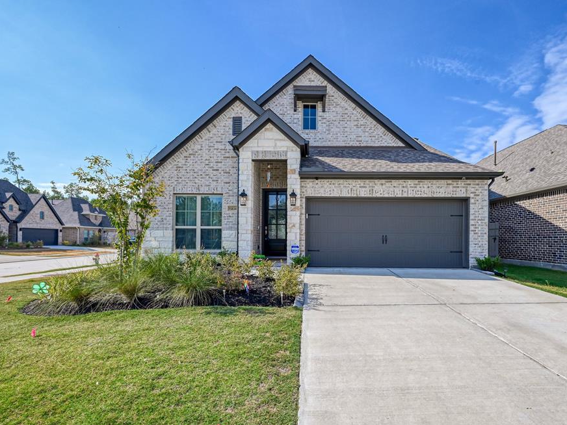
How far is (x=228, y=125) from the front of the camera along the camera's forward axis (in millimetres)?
11470

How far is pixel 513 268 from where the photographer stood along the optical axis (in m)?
10.9

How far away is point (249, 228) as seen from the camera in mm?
10153

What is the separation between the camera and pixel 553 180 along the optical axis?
10992mm

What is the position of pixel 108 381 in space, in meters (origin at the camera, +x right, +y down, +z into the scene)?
(-1.70, 1.64, 2.93)

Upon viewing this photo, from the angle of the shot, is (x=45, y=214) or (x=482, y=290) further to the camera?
(x=45, y=214)

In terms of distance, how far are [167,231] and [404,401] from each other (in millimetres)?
9942

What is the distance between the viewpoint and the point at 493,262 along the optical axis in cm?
948

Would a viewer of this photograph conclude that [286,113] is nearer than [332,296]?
No

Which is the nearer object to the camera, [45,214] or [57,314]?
[57,314]

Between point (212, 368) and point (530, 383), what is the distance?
3192mm

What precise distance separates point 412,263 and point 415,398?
802 centimetres

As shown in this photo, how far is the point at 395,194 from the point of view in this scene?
32.9 feet

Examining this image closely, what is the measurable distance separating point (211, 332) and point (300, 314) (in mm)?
1575

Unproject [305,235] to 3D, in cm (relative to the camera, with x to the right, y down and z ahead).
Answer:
(73, 76, 1020)

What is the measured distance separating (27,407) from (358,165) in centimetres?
984

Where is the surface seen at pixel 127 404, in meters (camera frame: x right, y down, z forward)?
(-1.35, 1.65, 2.60)

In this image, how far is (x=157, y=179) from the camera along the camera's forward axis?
36.8ft

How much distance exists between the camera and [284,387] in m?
2.88

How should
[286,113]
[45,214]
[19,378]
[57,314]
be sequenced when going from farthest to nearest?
[45,214] → [286,113] → [57,314] → [19,378]

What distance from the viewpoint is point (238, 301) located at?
5.82 meters

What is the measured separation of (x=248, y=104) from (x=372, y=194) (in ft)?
18.6

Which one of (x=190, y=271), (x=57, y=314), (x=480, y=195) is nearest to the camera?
(x=57, y=314)
